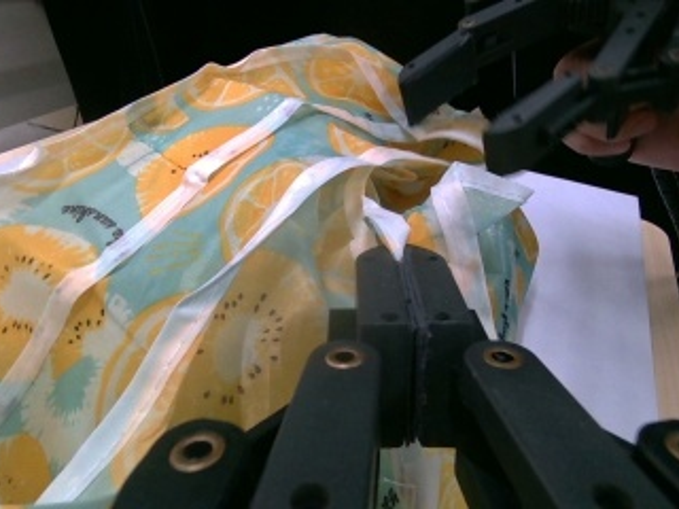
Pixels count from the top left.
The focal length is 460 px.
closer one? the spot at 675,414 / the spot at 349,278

spot at 349,278

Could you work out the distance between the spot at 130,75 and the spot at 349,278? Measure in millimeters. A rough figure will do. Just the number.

1445

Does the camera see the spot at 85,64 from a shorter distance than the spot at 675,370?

No.

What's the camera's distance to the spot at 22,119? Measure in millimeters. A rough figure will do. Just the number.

1553

